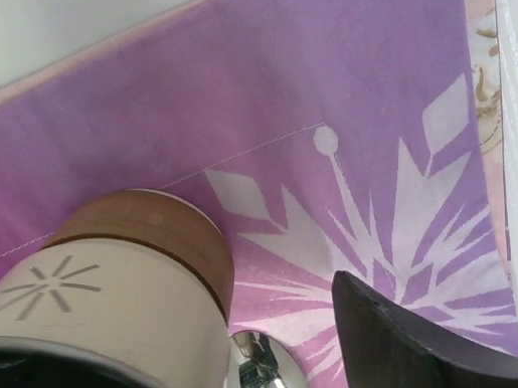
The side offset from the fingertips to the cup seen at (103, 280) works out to 33 millimetres left.
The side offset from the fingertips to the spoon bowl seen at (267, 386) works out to 10 millimetres right.
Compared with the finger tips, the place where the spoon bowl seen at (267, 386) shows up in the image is lower.
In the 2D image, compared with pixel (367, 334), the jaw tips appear higher.
